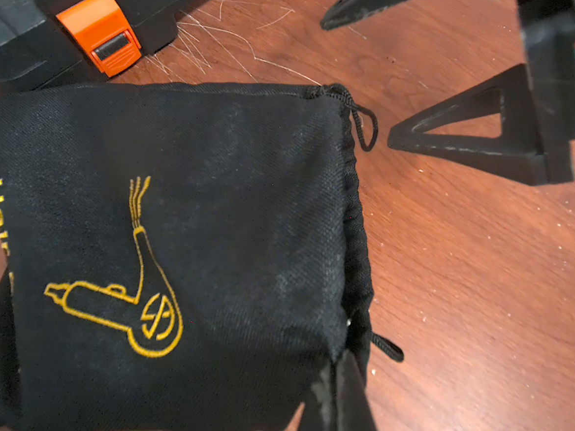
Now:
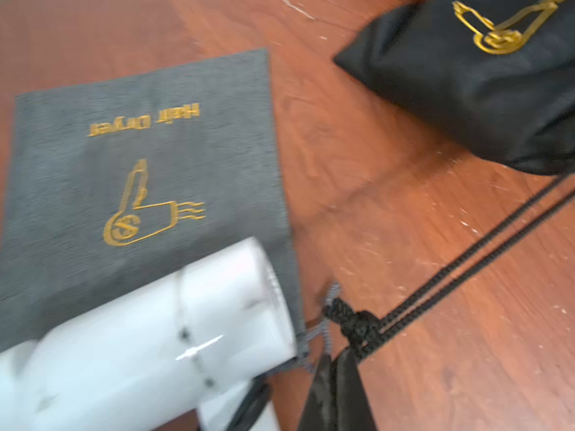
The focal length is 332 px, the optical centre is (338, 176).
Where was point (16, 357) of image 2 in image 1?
out of view
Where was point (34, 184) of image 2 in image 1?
out of view
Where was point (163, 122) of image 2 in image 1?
out of view
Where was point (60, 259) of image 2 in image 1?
out of view
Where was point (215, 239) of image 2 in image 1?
out of view
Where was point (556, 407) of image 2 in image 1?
out of view
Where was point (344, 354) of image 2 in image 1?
on the gripper
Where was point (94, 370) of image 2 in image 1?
out of view
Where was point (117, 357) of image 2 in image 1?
out of view
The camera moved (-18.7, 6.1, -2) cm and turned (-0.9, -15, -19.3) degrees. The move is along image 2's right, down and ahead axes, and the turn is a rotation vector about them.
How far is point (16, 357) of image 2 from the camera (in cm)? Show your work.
Same point in image 1: out of view, so can't triangulate
Estimated depth ≈ 15.8 cm
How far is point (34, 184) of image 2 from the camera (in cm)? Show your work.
Same point in image 1: out of view, so can't triangulate
Estimated depth ≈ 26.1 cm
